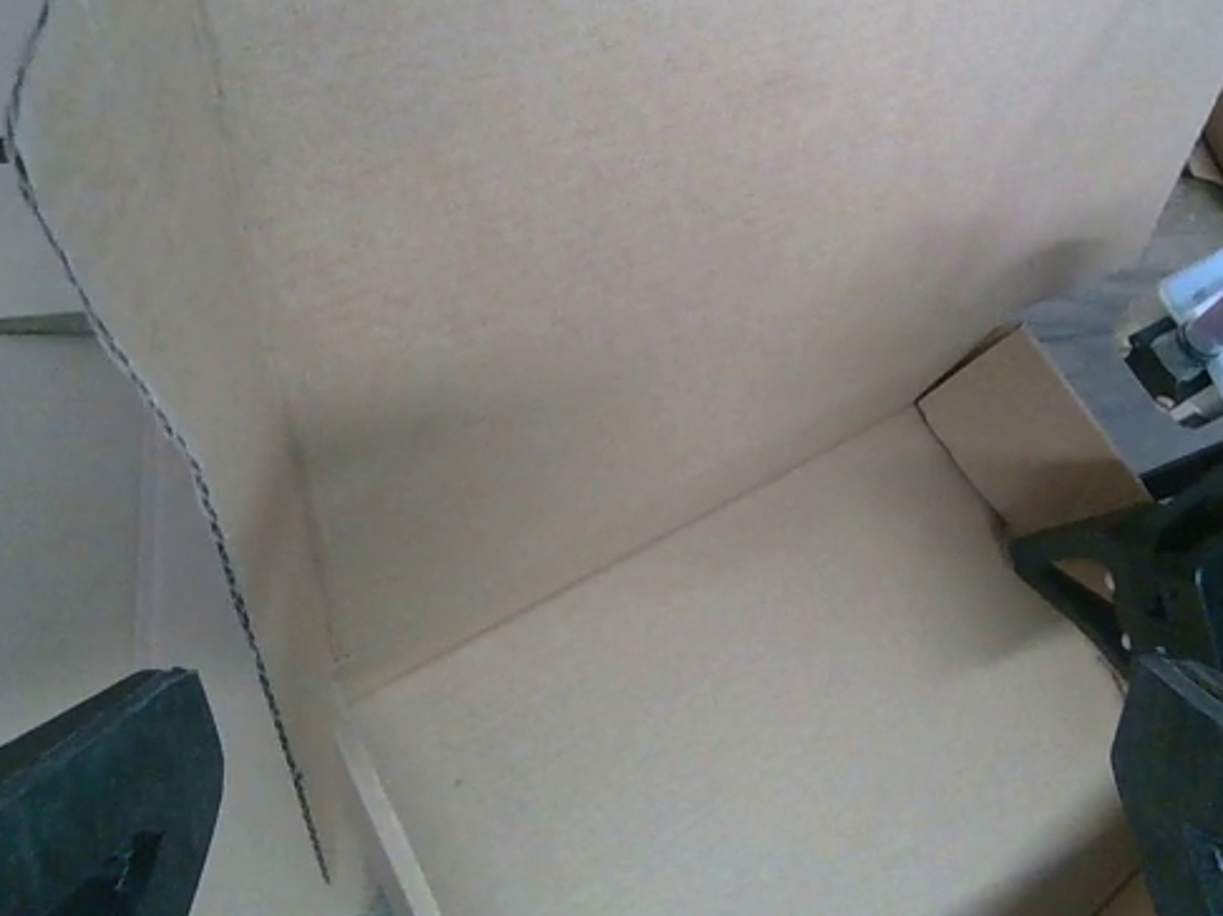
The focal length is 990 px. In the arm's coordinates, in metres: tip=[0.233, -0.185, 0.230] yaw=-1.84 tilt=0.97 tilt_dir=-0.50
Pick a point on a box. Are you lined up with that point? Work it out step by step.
Box: at (537, 149)
Spot straight below the gripper: (437, 839)
Offset right in the image ≈ -0.012 m (measured parallel to the ground, though from here the point appears right of the landing spot)
Offset up in the image ≈ 0.094 m
Image right, in the arm's axes = (cos(yaw), sin(yaw)) = (cos(-1.84), sin(-1.84)) = (-0.266, -0.964)
Image up, in the arm's axes = (-sin(yaw), cos(yaw)) = (0.964, -0.266)
Move = offset right × image right + offset up × image up = -0.012 × (-0.266, -0.964) + 0.094 × (0.964, -0.266) = (0.094, -0.013) m
Target = tip + move = (0.233, -0.185) + (0.094, -0.013) = (0.327, -0.198) m
Length of the move = √(0.094² + (-0.013)²) = 0.095 m
Lined up (within 0.02 m)? 0.095 ≥ 0.02, so no
